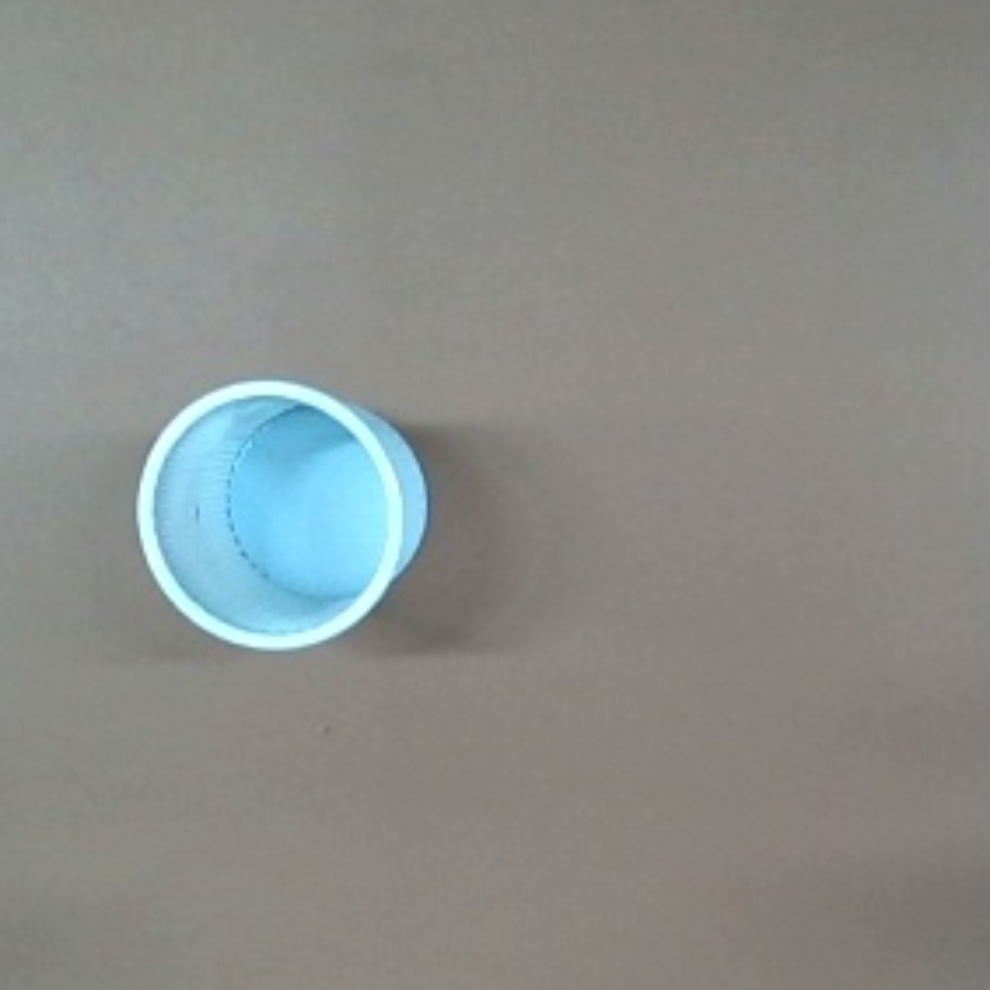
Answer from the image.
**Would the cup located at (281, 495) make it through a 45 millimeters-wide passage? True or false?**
false

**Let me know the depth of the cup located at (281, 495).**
54.5 centimeters

